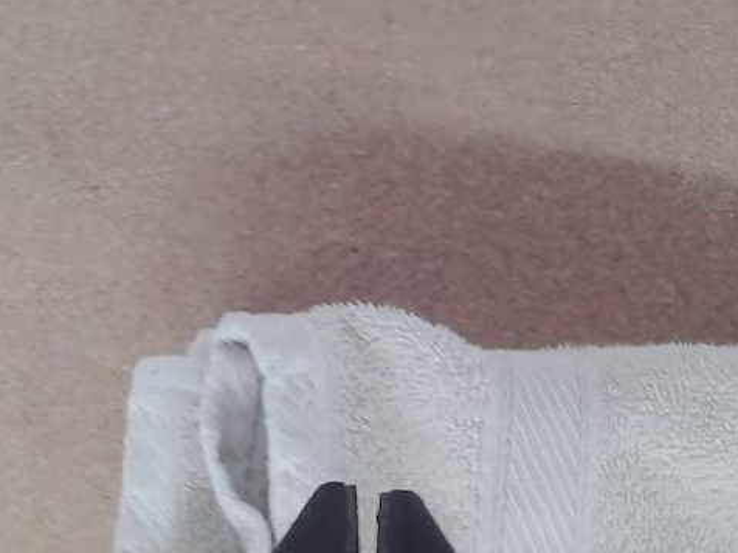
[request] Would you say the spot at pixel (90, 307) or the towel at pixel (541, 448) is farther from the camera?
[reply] The spot at pixel (90, 307) is the more distant one.
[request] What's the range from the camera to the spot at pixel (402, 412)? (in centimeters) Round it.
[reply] Maybe 20 centimeters.
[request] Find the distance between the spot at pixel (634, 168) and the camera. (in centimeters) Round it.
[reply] It's about 23 centimeters away.
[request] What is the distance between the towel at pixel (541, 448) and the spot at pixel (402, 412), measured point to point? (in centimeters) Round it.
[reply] About 4 centimeters, straight-line.
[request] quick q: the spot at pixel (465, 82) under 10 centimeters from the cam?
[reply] no
